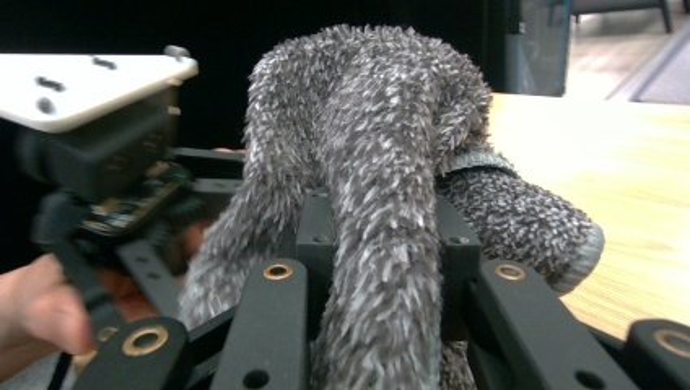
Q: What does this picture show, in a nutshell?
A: A black gripper with a fluffy grey cloth hanging over it, beside a light wooden surface and a person's hand.
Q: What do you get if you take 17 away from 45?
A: 28
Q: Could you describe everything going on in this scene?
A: A fuzzy grey cloth is draped over the black jaws of a gripper, in front of a light wooden surface. On the left, a hand is next to another black mechanical device with a white plate on top. The background is mostly dark, with a bit of floor visible at the upper right.
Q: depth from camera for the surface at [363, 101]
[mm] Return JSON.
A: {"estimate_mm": 93}
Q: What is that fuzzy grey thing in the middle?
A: A fluffy grey cloth
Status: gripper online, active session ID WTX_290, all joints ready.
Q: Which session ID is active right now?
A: The active session ID is WTX_290.
